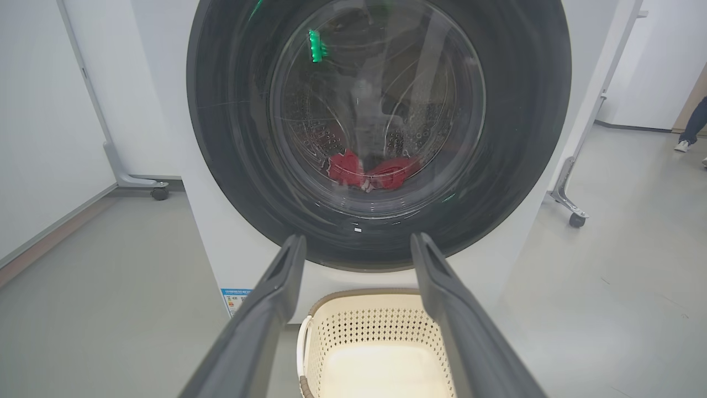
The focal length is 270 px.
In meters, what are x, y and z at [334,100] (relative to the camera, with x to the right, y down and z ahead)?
(-0.026, -0.139, 0.408)

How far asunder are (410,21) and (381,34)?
1.48 inches

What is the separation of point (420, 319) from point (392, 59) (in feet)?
1.442

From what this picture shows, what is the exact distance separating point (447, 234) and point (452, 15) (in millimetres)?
279

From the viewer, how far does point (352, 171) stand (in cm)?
47.2

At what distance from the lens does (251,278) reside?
0.477 meters

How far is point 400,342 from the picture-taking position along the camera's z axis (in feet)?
1.703

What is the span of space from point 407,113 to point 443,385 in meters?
0.457

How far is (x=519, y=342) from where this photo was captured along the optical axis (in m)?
0.551

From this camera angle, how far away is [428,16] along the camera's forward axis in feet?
1.031

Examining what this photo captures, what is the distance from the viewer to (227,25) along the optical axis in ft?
0.896

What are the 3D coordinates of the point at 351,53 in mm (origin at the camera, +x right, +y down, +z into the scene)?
(-1, -186, 359)

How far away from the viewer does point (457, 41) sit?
32.3 cm

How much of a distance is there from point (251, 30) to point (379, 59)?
6.50 inches

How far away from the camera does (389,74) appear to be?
1.255 feet

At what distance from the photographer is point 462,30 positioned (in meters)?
0.308

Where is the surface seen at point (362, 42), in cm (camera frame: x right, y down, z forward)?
(1.3, -19.5, 34.7)
